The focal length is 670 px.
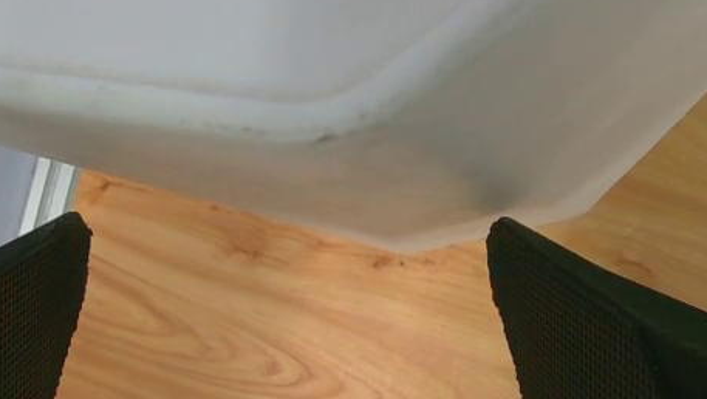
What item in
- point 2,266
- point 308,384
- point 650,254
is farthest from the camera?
point 308,384

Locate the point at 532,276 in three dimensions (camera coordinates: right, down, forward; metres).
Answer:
(0.033, 0.014, 0.129)

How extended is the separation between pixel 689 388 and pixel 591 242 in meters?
0.240

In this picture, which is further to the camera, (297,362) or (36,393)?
(297,362)

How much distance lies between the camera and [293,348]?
1.120 feet

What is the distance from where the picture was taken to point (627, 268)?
309 millimetres

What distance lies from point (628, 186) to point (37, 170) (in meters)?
0.310

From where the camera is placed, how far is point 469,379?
32.3cm

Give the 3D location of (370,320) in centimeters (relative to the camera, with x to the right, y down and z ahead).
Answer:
(0.7, 5.9, 33.3)

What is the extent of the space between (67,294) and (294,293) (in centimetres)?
21.2

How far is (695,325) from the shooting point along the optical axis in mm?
94

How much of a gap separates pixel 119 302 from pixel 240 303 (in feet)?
0.235

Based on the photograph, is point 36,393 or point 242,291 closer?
point 36,393

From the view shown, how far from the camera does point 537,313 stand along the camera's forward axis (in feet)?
0.415

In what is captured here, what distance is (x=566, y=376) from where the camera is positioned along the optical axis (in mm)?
114

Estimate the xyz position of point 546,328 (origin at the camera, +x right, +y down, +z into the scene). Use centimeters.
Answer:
(3.3, 2.2, 12.2)

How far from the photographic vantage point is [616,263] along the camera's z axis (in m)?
0.310

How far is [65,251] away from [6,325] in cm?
2.9

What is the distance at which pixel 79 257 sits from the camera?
14.2 centimetres

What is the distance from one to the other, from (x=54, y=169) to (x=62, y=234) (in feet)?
0.866

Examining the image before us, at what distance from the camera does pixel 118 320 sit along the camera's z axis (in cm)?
36.2

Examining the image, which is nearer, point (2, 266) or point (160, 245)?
point (2, 266)

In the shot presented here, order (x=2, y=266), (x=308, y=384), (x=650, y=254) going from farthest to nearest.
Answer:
(x=308, y=384), (x=650, y=254), (x=2, y=266)
